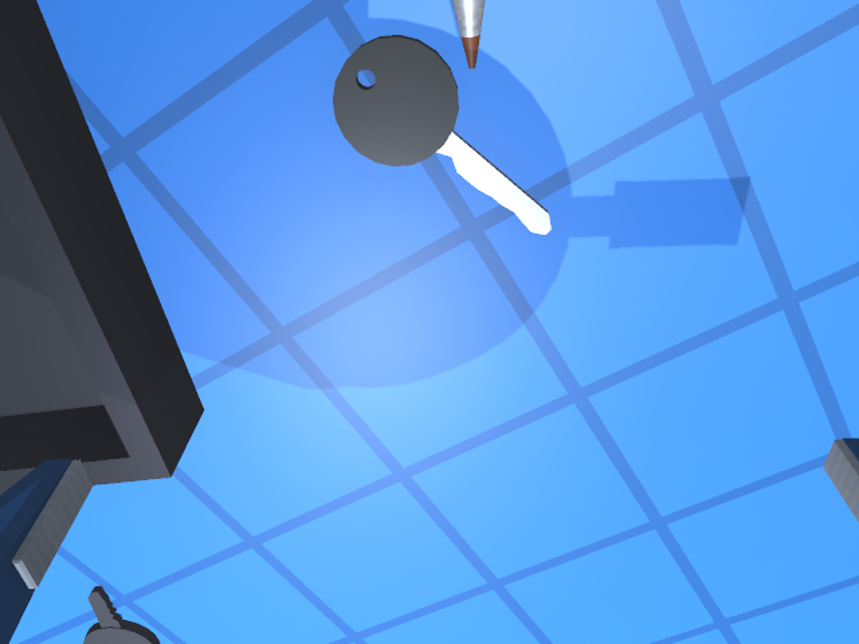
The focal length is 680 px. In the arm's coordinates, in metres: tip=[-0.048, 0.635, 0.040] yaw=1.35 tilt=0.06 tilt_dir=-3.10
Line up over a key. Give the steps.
Key: at (418, 118)
Going straight down, the gripper lands at: (449, 221)
Error right in the picture ≈ -0.006 m
Error up in the picture ≈ 0.024 m
Picture right, in the arm's axes = (cos(yaw), sin(yaw)) = (cos(1.35), sin(1.35)) = (0.219, 0.976)
Picture up, in the arm's axes = (-sin(yaw), cos(yaw)) = (-0.976, 0.219)
Move = error right · picture right + error up · picture up = -0.006 · (0.219, 0.976) + 0.024 · (-0.976, 0.219) = (-0.025, -0.001) m
New position = tip + move = (-0.048, 0.635) + (-0.025, -0.001) = (-0.073, 0.634) m
Distance to move = √((-0.025)² + (-0.001)²) = 0.025 m
Lined up before moving (within 0.02 m)? 0.025 ≥ 0.02, so no
